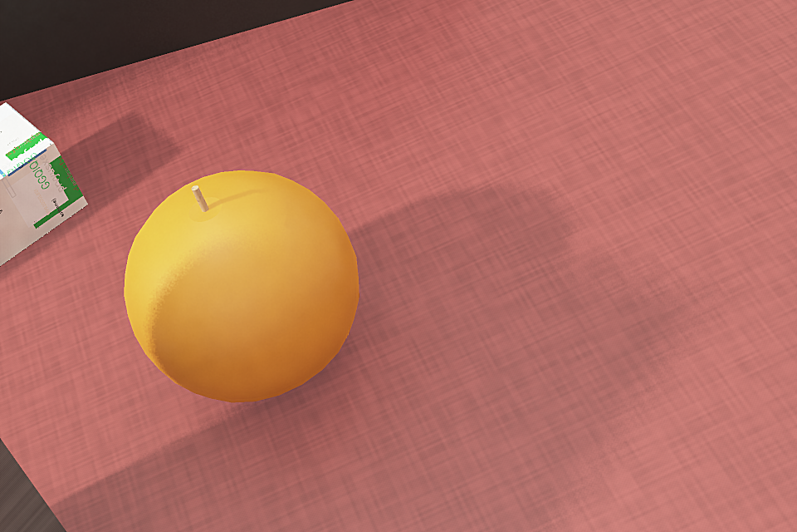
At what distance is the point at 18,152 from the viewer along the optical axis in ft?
2.183

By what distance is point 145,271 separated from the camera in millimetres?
542

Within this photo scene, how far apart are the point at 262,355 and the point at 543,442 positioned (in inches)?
3.89

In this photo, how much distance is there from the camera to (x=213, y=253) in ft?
1.742

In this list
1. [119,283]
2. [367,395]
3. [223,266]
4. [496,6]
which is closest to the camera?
[223,266]

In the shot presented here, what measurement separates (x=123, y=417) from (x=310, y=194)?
114mm

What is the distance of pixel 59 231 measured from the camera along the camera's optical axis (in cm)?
68.3

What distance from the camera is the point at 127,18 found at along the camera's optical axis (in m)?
0.740

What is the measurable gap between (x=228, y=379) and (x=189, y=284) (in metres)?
0.036

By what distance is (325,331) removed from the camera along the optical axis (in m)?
0.546

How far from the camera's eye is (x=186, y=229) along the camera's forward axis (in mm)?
540

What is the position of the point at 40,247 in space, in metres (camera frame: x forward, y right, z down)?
(0.679, -0.153, -0.008)

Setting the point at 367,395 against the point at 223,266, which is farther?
the point at 367,395

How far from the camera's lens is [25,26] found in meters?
0.738

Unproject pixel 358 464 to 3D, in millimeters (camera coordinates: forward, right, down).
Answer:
(548, -14, 68)

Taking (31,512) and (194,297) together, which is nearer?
(31,512)

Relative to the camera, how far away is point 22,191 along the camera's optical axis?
0.666 metres

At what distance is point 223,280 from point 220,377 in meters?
0.036

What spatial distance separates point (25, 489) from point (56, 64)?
0.314m

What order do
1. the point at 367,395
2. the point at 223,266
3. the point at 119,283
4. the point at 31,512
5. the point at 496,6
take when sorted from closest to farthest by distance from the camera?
the point at 31,512 → the point at 223,266 → the point at 367,395 → the point at 119,283 → the point at 496,6

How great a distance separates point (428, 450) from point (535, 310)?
0.069 m

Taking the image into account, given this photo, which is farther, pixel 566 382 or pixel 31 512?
pixel 566 382

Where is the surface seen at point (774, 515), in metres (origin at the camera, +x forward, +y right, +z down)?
(0.489, 0.116, 0.077)
